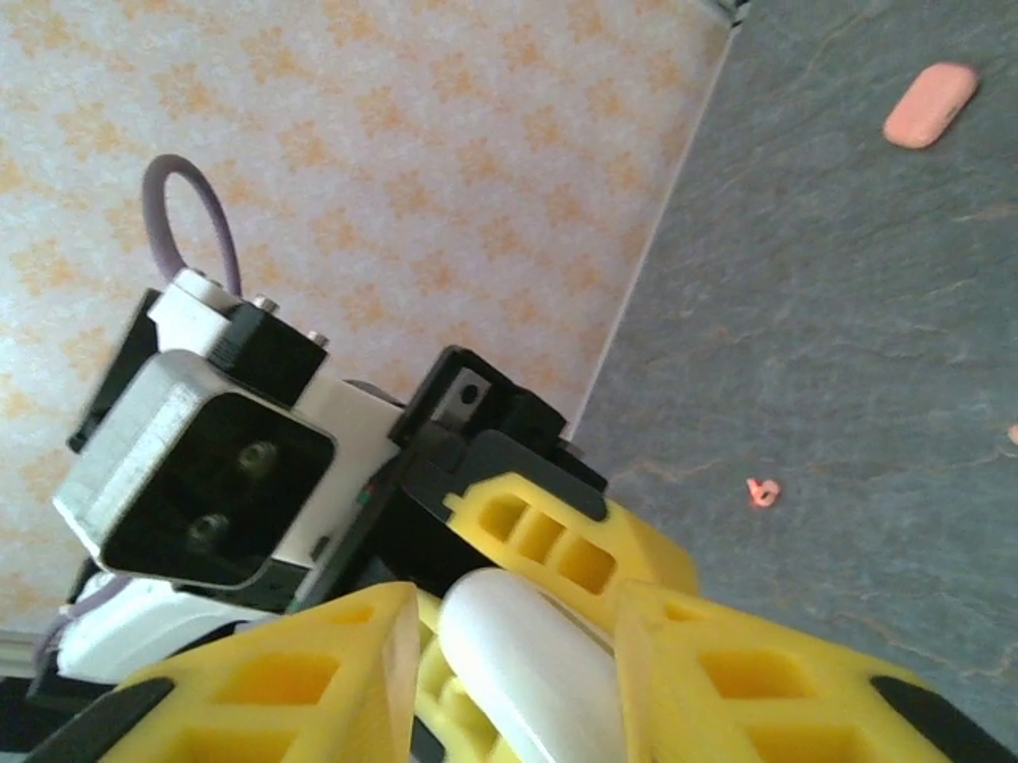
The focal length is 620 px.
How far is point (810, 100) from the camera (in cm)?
59.0
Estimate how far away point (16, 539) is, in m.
0.660
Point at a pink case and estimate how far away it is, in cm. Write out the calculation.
Position in the image: (931, 104)
Edge pixels: (908, 87), (952, 122)
Apparent span = √((952 − 908)² + (122 − 87)²) = 56 px
Actual span ≈ 4.4 cm
Distance = focal length × actual span / apparent span = 620 × 4.4 / 56 = 48.7 cm
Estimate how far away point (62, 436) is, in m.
0.653
